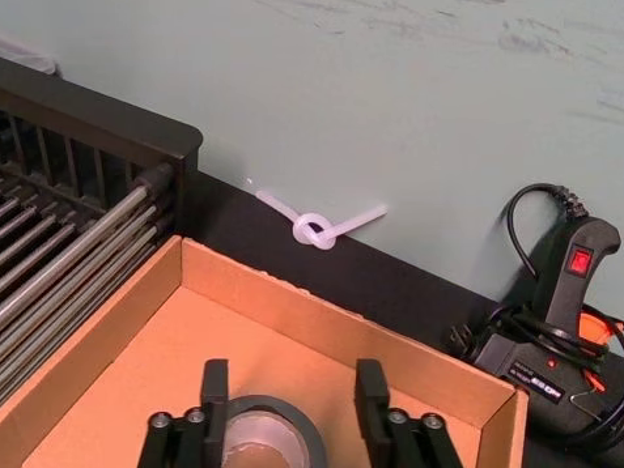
From the camera, how far is the silver tape at (260, 429)? Measure in mm. A rough figure will do. 246 mm.
From the camera, how far is point (614, 177)? Measure in mm. A rough figure will do. 274 mm.
From the camera, how far is point (69, 209)? Measure in mm. A rough figure will do. 336 mm.
From the camera, how far is point (420, 110)? Measure in mm. A rough figure will do. 299 mm.
From the camera, how far is point (249, 37)? Measure in mm. A rough figure will do. 321 mm.
